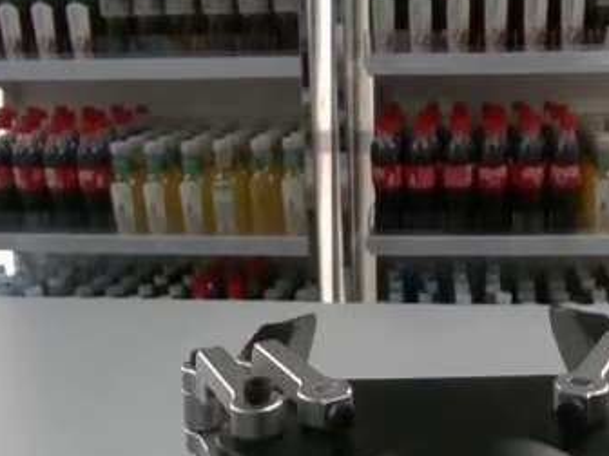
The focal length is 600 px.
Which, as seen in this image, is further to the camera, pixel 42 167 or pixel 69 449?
pixel 42 167

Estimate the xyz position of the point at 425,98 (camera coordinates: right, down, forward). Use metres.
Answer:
(0.298, -0.320, 1.445)

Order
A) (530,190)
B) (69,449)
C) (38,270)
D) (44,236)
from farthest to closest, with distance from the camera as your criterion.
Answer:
(38,270) > (44,236) > (530,190) > (69,449)

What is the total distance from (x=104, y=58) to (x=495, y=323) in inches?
40.27

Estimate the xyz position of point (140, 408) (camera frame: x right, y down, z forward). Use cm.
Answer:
(-12.9, 14.6, 53.2)

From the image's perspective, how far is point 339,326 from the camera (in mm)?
641

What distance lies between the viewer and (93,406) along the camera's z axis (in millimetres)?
544

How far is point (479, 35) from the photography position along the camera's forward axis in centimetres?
113.7

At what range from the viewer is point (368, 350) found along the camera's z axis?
1.925ft

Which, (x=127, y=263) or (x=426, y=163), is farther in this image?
(x=127, y=263)

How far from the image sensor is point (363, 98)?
3.860 ft

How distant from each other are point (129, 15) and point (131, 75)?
0.431ft

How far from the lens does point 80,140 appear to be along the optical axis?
134.0 cm

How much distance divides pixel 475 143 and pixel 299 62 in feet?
1.257

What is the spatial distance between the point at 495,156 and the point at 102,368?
2.661 ft

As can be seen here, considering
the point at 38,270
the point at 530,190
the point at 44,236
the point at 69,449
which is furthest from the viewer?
the point at 38,270

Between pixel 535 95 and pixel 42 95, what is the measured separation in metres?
1.273

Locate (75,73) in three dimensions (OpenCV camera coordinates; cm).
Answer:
(-45.2, -31.5, 130.2)

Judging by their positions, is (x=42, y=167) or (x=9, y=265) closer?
(x=42, y=167)

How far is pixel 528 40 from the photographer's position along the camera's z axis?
109.5 centimetres

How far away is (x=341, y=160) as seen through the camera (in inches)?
45.42

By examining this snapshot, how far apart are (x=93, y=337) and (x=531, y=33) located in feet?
2.995

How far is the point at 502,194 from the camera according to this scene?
1.146 meters
